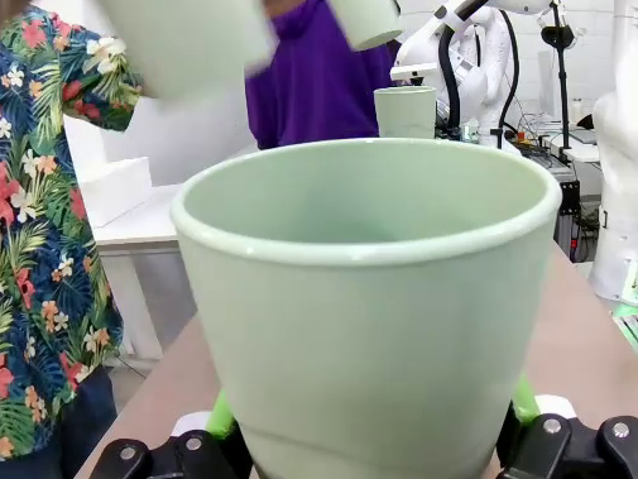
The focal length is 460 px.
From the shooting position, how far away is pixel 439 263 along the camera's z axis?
0.063 metres

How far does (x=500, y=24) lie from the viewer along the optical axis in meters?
1.642

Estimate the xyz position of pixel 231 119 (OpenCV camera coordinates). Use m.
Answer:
(-0.650, -0.888, 3.282)

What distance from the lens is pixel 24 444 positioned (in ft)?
1.547

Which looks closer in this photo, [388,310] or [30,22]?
[388,310]

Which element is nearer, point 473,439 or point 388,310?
point 388,310

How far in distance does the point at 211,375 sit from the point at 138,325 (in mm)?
1789

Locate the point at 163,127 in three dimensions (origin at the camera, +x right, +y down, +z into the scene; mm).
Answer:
(-853, -611, 2358)

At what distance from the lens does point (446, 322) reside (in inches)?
2.69

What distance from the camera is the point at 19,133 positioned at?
0.496m

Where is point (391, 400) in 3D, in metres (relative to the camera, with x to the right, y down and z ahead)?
(0.012, 0.028, 0.075)

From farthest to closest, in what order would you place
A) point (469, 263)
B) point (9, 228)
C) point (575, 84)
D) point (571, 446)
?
1. point (575, 84)
2. point (9, 228)
3. point (571, 446)
4. point (469, 263)

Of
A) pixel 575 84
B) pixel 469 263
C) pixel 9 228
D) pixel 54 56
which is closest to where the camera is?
pixel 469 263

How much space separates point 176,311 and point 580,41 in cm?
332.5

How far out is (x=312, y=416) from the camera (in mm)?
80

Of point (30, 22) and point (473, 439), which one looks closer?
point (473, 439)

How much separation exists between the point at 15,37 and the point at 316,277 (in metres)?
0.653

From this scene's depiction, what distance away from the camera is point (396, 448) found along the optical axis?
8.1 centimetres

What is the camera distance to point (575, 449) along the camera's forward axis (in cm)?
8.5

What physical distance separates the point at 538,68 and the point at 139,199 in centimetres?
267.1

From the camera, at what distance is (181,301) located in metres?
2.358

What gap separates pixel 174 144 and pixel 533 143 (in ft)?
6.706

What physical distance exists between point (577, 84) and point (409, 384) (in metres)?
3.648
